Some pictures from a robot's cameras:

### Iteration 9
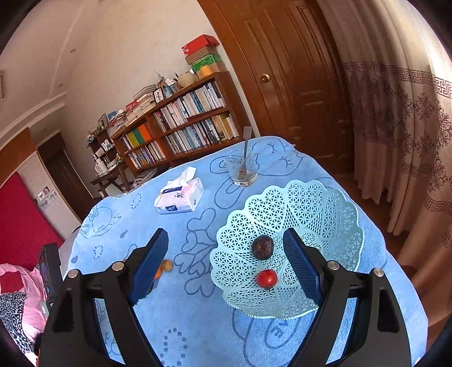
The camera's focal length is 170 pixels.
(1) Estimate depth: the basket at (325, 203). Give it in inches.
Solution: 9.2 inches
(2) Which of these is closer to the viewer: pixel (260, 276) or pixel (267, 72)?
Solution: pixel (260, 276)
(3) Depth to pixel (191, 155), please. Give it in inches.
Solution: 60.7 inches

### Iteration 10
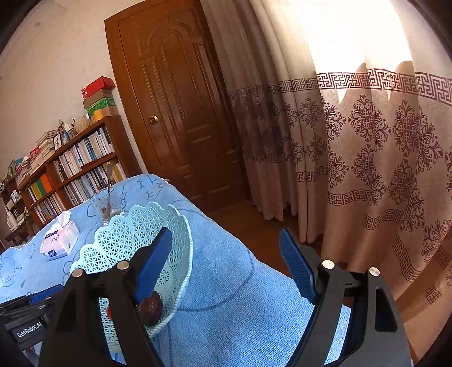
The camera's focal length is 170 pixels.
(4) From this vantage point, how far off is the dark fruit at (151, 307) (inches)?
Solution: 5.1 inches
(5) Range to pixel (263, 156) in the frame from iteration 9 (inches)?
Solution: 19.6 inches

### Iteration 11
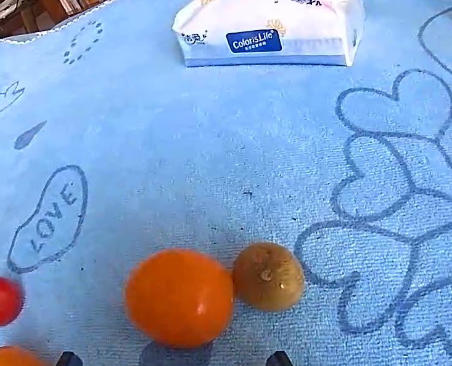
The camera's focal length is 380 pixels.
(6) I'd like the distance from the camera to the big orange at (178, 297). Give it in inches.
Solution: 4.8 inches
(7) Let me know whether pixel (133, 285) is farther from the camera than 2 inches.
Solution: yes

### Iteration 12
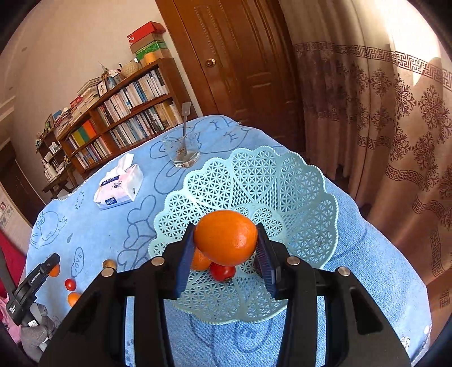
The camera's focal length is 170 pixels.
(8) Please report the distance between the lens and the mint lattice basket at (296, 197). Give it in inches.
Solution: 7.8 inches

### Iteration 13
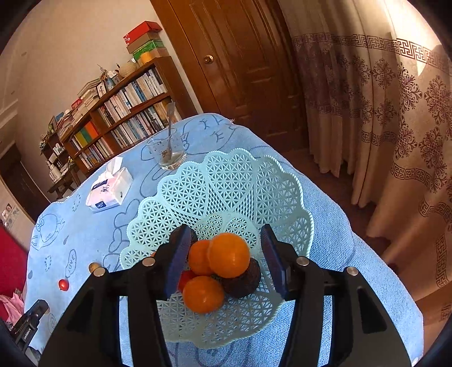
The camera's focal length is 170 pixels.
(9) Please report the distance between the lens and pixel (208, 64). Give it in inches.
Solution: 40.6 inches
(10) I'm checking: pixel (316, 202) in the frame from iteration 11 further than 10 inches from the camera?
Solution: no

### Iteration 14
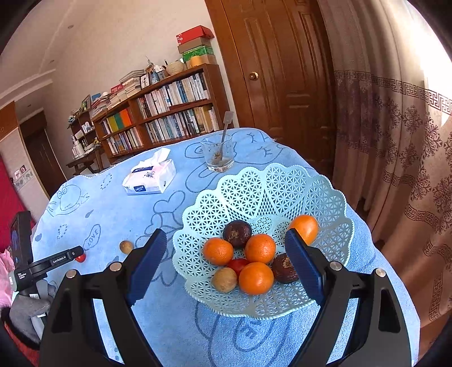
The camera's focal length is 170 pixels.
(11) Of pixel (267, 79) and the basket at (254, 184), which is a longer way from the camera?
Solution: pixel (267, 79)
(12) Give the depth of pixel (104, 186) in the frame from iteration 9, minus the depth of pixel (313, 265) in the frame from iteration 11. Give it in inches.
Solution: 98.2 inches
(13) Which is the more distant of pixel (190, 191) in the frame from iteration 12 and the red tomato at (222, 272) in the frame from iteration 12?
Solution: pixel (190, 191) in the frame from iteration 12
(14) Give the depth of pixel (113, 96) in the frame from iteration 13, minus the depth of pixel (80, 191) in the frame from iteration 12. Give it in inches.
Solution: 23.6 inches
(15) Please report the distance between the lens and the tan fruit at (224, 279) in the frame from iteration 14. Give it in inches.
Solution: 6.3 inches
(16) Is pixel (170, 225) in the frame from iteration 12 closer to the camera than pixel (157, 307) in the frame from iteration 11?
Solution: no
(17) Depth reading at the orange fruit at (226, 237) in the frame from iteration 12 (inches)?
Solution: 3.9 inches
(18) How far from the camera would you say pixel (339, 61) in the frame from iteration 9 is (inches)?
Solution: 30.6 inches
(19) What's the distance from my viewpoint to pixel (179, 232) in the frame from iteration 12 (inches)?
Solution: 9.1 inches
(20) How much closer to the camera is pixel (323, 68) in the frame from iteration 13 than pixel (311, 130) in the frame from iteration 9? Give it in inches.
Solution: 23.5 inches
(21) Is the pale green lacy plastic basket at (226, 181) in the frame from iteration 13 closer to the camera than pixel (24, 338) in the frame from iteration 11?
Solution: no
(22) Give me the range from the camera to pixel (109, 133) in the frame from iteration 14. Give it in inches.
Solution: 67.5 inches
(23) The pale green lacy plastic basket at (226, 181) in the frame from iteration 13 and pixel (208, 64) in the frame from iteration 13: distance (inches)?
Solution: 46.9 inches
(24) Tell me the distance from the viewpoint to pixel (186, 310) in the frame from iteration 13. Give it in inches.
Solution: 5.5 inches
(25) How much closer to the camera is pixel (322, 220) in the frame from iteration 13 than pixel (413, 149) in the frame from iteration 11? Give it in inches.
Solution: 1.1 inches
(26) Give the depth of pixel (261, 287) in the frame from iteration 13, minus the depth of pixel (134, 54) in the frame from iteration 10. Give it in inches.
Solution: -31.7 inches
